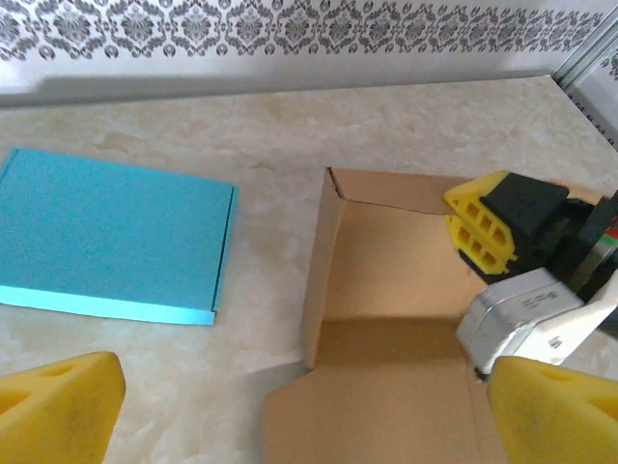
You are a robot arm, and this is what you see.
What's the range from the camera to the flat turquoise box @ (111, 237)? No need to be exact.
Approx. 31 centimeters.
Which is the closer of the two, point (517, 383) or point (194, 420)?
Point (517, 383).
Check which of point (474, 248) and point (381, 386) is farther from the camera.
Point (381, 386).
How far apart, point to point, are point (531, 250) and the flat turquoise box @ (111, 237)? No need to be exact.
Approx. 30 centimeters.
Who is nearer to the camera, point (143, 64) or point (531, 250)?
Point (531, 250).
